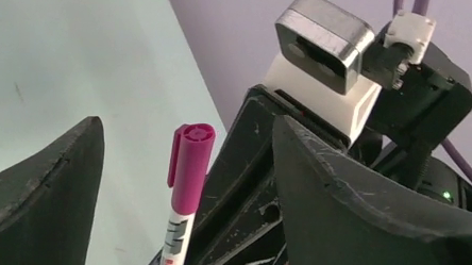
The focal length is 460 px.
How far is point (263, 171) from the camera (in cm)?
23.6
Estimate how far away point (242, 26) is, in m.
0.718
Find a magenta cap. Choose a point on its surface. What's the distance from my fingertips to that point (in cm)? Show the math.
Where the fingertips would meet: at (187, 128), depth ≈ 14.9 cm
Magenta cap: at (196, 135), depth ≈ 15.8 cm
Forward = object depth - fingertip depth = 15.8 - 14.9 = 0.9 cm
Right of the fingertips ≈ 0.3 cm
Down from the fingertips ≈ 0.4 cm
Straight-line distance = √(forward² + right² + down²) = √(0.9² + 0.3² + 0.4²) = 1.0 cm
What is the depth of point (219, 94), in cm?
73.5
